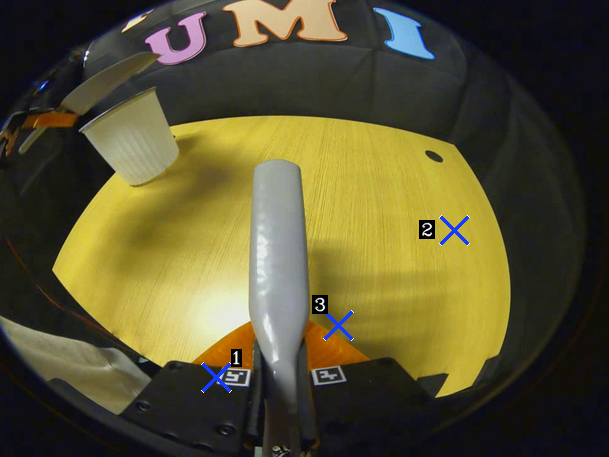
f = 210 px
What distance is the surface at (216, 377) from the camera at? 59 mm.
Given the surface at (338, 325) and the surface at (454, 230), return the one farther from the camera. The surface at (454, 230).
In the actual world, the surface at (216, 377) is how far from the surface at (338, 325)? 136 mm.
